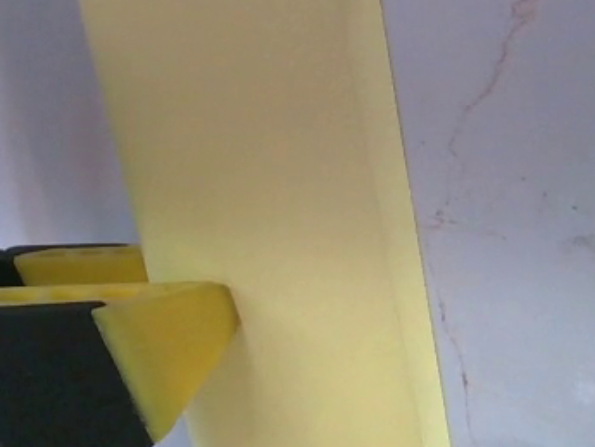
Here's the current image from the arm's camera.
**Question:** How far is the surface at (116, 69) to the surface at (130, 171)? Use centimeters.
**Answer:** Close to 3.7 cm.

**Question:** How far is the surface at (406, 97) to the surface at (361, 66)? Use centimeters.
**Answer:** Close to 1.4 cm.

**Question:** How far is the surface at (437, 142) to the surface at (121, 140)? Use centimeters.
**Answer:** Close to 15.2 cm.

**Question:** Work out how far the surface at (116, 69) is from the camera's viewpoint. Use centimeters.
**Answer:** Somewhere near 23.9 cm.

